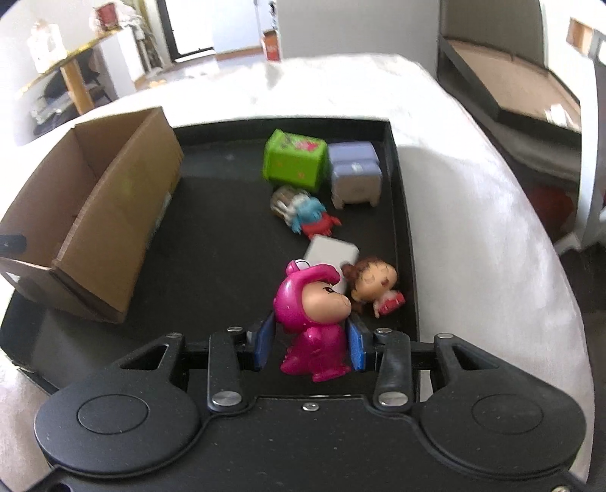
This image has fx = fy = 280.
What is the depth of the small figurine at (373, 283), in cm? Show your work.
Real size ≈ 3.8 cm
Edge pixels: (365, 258), (383, 315)
Size in pixels = √((383 − 365)² + (315 − 258)²) = 60 px
Distance = focal length × real size ÷ size in pixels = 280 × 3.8 ÷ 60 = 17.7 cm
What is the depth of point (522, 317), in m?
0.161
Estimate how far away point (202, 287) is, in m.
0.203
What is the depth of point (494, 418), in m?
0.042
